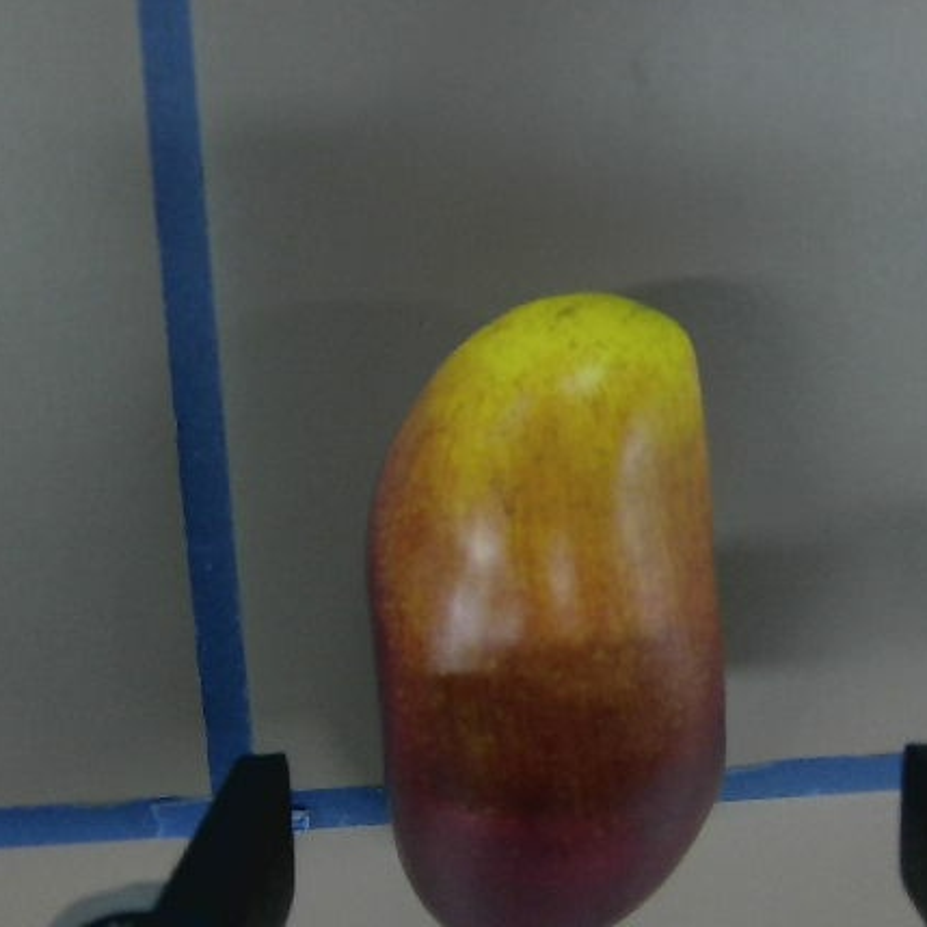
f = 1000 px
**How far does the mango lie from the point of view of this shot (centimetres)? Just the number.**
15.6

